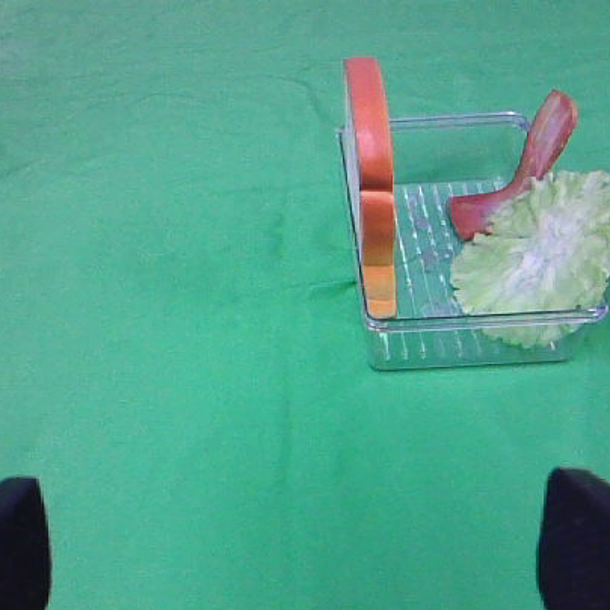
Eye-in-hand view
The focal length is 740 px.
Query: What advance is still needed to bring the fingertips level with the lettuce seen at (544, 255)?
Result: Still 341 millimetres.
Query: For the next grasp on the lettuce seen at (544, 255), shift left or shift right?
Result: Pretty sure it's right.
